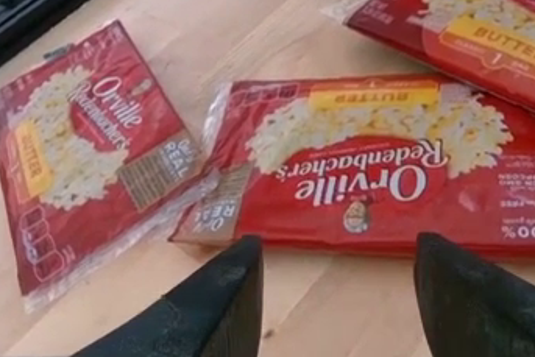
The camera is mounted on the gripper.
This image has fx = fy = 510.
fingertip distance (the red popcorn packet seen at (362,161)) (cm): 11.1
